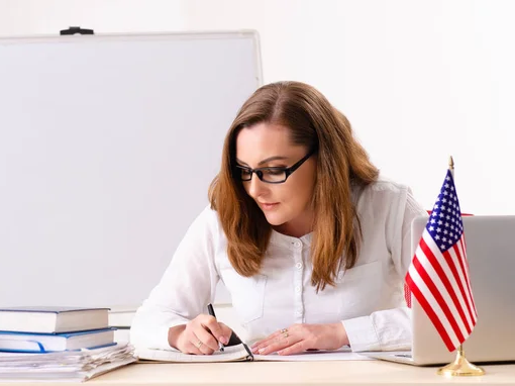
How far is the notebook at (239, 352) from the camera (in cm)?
213.0
